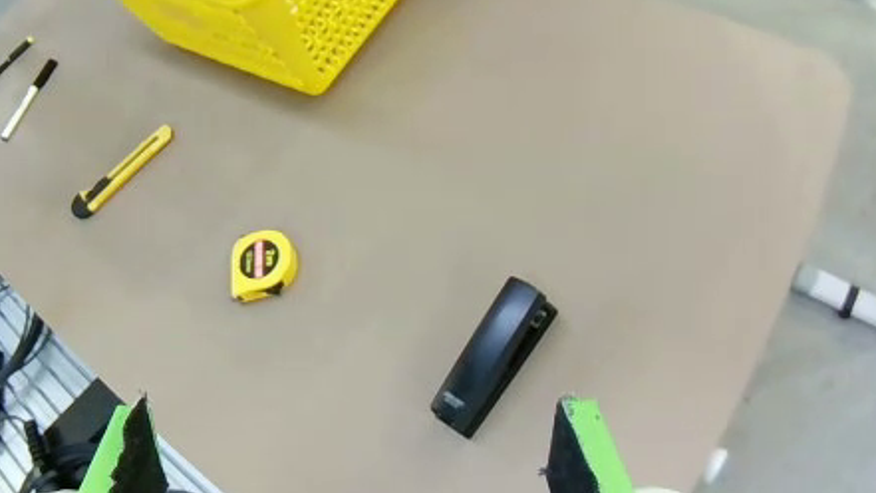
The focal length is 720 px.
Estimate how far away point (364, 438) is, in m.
0.534
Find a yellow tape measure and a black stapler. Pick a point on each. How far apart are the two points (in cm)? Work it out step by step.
Yellow tape measure: at (263, 255), depth ≈ 63.4 cm
Black stapler: at (519, 315), depth ≈ 48.9 cm
Offset in the image plane ≈ 19.6 cm
Depth offset = 63.4 − 48.9 = 14.5 cm
Distance = √(offset in the image plane² + depth offset²) = √(19.6² + 14.5²) = 24.4 cm
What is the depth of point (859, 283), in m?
1.243
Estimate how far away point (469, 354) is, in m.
0.494
